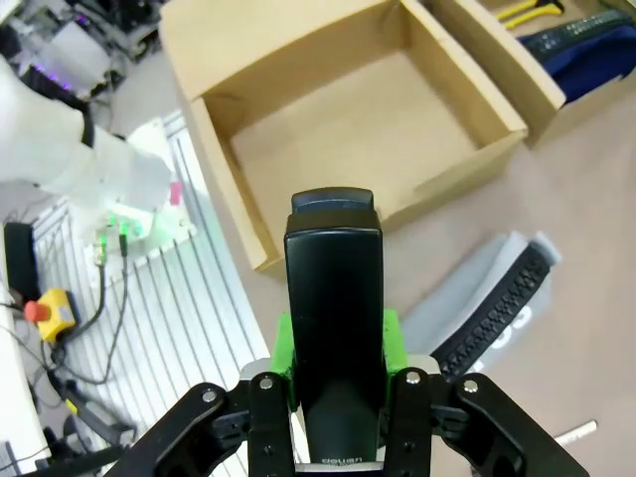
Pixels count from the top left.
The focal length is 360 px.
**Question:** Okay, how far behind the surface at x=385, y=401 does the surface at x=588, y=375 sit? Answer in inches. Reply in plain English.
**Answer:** Something like 6.1 inches.

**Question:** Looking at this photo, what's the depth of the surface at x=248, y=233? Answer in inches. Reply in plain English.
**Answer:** Maybe 10.9 inches.

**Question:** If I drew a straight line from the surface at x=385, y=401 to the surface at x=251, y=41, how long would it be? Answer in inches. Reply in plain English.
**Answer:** Approximately 12.5 inches.

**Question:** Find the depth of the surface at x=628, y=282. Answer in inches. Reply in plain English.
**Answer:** Around 11.4 inches.

